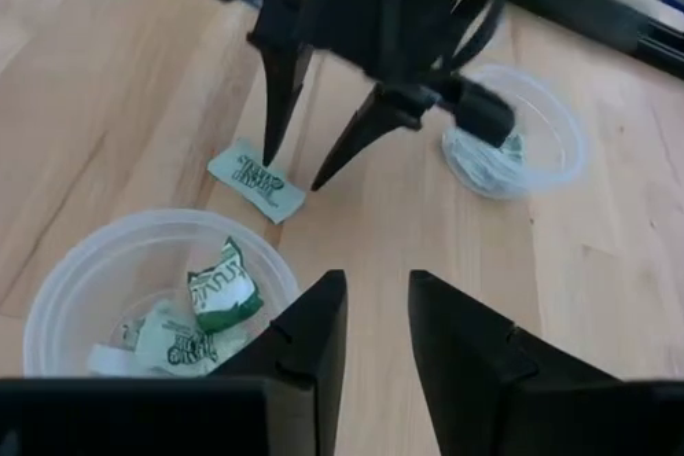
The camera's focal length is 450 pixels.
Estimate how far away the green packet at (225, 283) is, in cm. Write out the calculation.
True size ≈ 3.1 cm
Endpoints: (192, 300), (248, 273)
Apparent size = √((248 − 192)² + (300 − 273)²) = 62 px
Distance = focal length × true size / apparent size = 450 × 3.1 / 62 = 22.5 cm
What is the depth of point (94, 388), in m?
0.035
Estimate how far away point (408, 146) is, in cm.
34.5
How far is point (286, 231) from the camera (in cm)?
27.5
